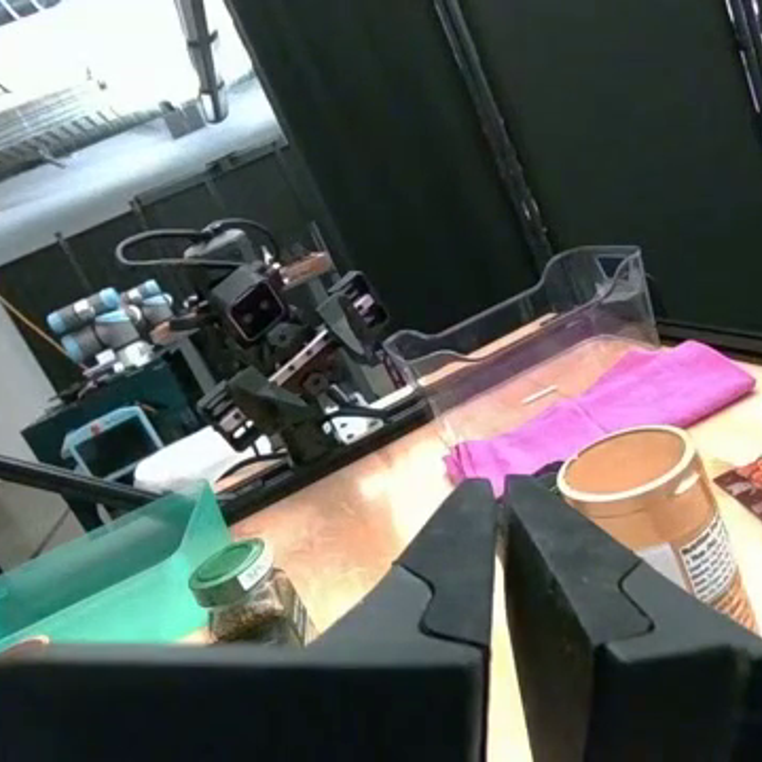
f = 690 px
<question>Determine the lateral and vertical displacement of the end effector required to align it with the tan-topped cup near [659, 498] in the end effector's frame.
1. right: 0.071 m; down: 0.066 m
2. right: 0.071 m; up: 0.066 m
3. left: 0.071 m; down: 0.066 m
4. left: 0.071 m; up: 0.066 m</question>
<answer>1. right: 0.071 m; down: 0.066 m</answer>
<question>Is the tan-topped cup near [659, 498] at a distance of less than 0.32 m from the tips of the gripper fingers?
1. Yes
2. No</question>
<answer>1. Yes</answer>
